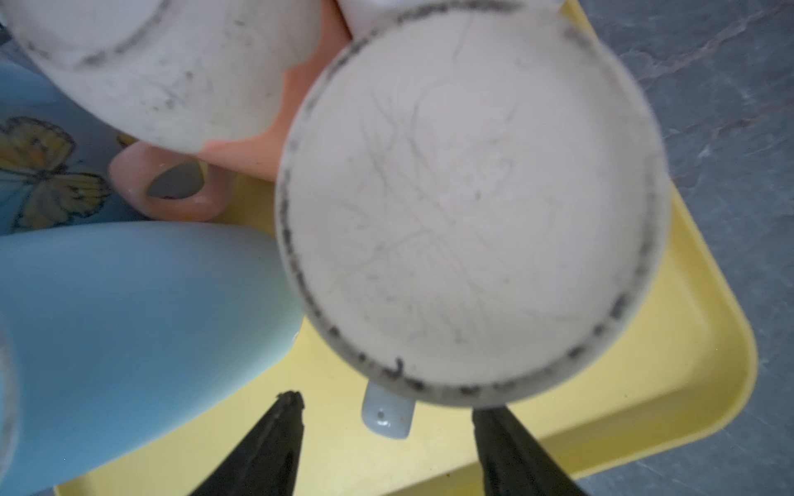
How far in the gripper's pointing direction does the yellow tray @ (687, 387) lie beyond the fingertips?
2 cm forward.
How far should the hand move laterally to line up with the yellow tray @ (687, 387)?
From here, 13 cm to the right.
